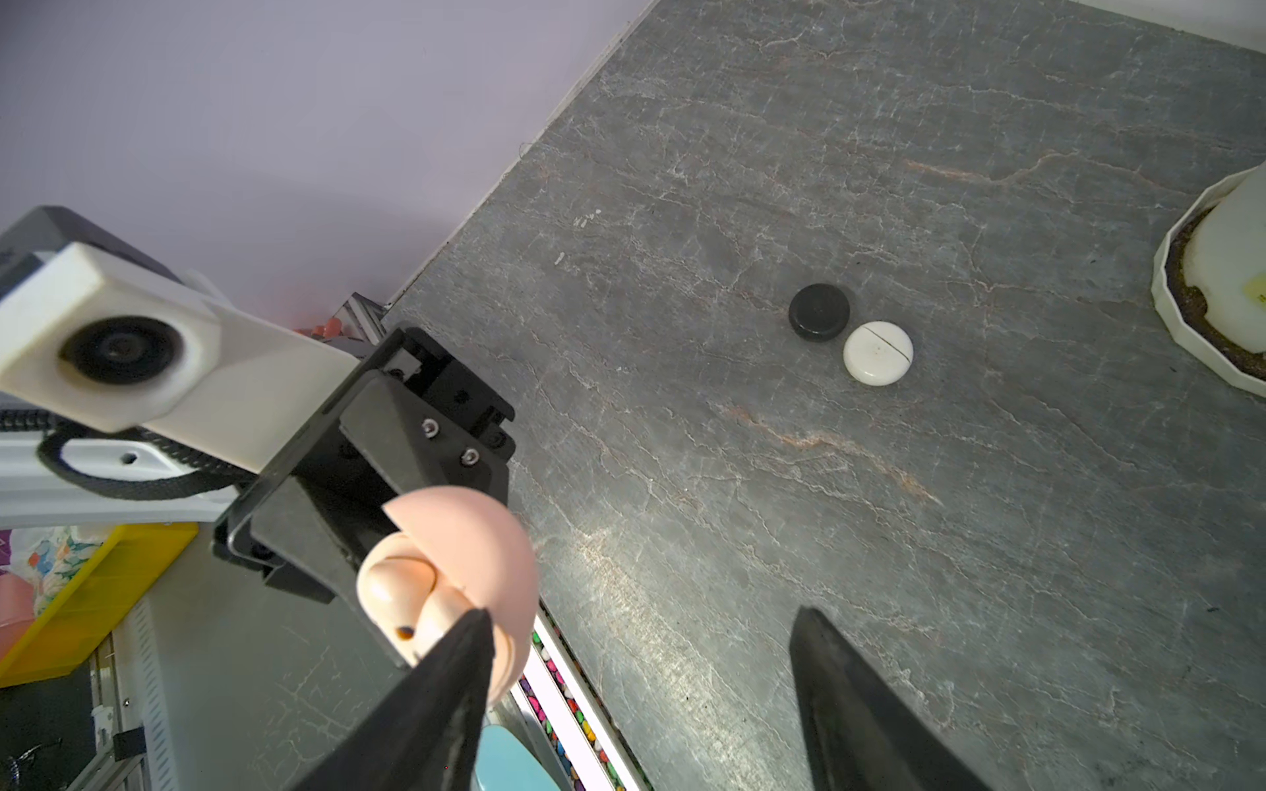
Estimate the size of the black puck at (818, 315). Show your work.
Actual size ≈ 4.9 cm
Edge pixels: (818, 283), (818, 341)
Size in the image = 341 - 283 = 58 px
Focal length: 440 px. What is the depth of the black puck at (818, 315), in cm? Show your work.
Depth = focal length · actual size / size in the image = 440 · 4.9 / 58 = 37.2 cm
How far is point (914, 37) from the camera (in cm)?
44.2
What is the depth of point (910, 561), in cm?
32.5
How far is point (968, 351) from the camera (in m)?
0.349
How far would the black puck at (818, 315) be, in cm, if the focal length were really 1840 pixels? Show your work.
Depth = focal length · actual size / size in the image = 1840 · 4.9 / 58 = 155.4 cm
